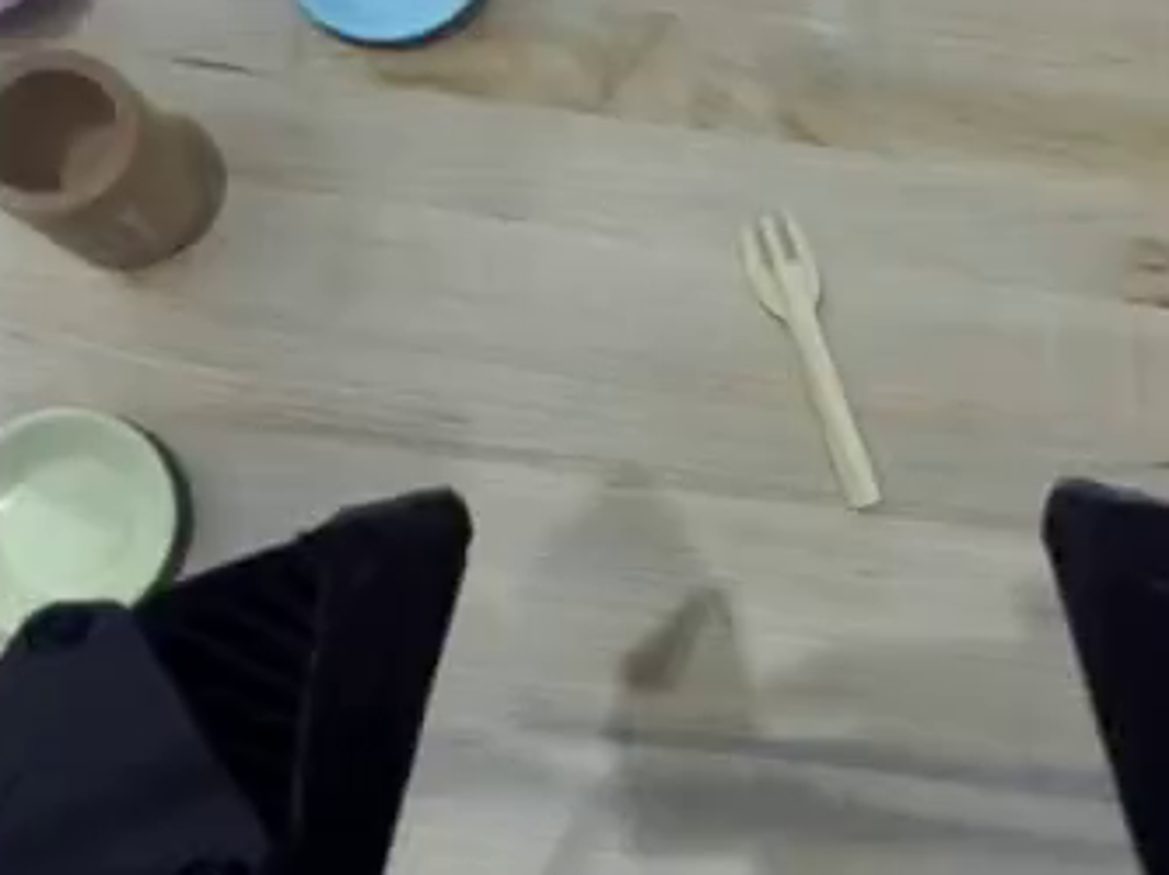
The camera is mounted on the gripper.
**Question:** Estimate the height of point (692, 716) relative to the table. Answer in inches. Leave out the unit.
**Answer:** 0.0

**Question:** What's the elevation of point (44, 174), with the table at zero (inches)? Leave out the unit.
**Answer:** 1.1

